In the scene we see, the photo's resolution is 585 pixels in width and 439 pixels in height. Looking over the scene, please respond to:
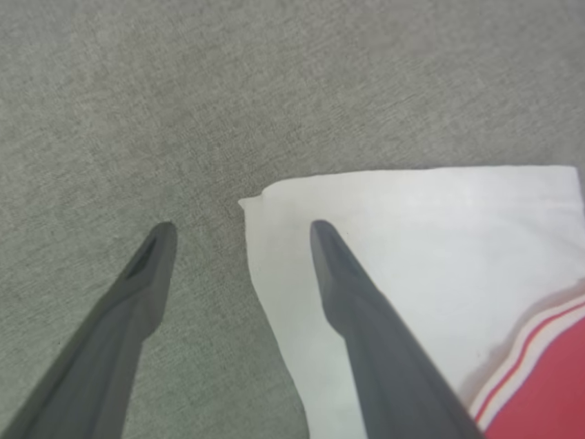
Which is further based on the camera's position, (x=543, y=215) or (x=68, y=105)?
(x=543, y=215)

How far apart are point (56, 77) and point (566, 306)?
24.2cm

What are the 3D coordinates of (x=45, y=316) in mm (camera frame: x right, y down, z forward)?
(-96, 38, 124)

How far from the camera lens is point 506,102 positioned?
0.516ft

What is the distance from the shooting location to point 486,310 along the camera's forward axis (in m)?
0.15

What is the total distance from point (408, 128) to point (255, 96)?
0.07 meters

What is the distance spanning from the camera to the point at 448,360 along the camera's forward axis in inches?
6.03

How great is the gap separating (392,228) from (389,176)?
0.85 inches

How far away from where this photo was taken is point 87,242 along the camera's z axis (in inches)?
4.95

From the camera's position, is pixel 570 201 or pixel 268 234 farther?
pixel 570 201

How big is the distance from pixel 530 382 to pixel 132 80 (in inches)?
8.57

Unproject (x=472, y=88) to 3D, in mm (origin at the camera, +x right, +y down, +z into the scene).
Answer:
(80, -58, 154)

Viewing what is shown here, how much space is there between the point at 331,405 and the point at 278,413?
0.02 meters

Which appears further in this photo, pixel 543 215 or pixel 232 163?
pixel 543 215

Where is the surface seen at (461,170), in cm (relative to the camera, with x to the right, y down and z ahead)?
(7.2, -2.1, 15.0)

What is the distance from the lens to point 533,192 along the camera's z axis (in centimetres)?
15.5

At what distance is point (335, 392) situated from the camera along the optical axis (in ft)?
0.48

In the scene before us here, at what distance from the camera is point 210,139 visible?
13.3cm

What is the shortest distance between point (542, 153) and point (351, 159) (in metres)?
0.09

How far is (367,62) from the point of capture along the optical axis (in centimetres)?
14.5

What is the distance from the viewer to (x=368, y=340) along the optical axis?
0.228 feet
